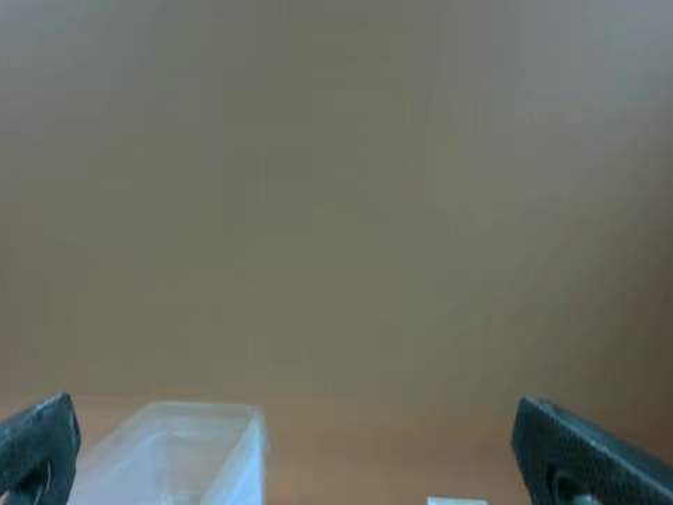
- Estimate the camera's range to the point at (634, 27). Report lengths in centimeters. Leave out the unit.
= 53
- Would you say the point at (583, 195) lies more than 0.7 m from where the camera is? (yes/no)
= no
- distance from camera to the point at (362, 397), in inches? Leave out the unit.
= 25
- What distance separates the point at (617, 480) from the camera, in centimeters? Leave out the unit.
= 7
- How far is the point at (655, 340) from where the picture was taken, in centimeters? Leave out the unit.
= 58
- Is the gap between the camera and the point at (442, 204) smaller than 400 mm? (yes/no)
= no
